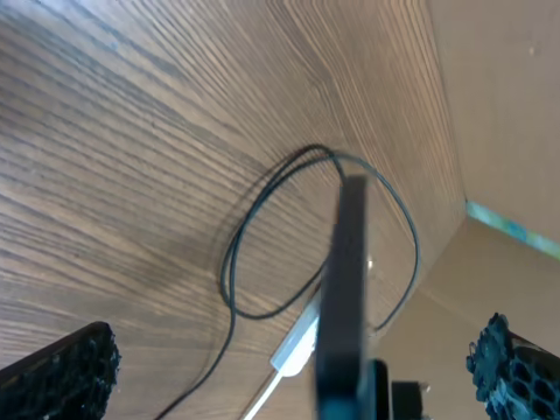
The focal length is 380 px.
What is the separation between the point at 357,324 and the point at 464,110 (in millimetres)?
573

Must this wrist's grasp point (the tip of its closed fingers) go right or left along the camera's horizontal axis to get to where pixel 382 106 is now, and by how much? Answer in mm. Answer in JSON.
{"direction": "right", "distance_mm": 116}

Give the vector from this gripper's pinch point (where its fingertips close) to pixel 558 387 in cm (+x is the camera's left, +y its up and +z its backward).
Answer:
(-4.6, 0.1, 2.9)

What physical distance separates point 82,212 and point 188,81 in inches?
4.56

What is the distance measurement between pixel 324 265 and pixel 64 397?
0.453 metres

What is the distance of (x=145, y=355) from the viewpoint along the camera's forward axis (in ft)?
1.203

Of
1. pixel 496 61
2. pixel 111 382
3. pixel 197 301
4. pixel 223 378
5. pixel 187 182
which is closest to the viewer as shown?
pixel 111 382

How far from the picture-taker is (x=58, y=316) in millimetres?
288

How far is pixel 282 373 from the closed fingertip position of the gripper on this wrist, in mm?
489

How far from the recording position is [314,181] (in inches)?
16.55

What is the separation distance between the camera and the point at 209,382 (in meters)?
0.461

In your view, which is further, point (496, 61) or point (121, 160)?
point (496, 61)

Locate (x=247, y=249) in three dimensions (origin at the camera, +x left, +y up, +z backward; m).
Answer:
(0.033, -0.041, -0.397)

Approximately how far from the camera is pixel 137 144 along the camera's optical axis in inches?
10.51

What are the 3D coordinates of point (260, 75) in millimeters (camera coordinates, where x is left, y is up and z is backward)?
(15, 109, -308)

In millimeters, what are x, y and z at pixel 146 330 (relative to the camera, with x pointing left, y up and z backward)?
(122, -111, -353)

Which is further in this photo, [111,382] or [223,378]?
[223,378]

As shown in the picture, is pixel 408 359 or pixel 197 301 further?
pixel 408 359

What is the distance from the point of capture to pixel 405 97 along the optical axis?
0.466 metres

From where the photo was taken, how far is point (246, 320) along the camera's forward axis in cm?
45.4

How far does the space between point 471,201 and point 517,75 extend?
1.417 ft

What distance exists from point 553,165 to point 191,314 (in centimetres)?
51.8

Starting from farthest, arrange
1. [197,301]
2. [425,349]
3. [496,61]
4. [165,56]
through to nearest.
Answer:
[425,349]
[496,61]
[197,301]
[165,56]

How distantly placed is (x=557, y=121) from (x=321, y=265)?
34.3cm

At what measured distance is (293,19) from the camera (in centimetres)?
30.4

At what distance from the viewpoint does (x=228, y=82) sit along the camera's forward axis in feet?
0.957

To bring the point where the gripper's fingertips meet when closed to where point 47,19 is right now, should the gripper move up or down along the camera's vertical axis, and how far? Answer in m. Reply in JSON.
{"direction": "up", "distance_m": 0.134}
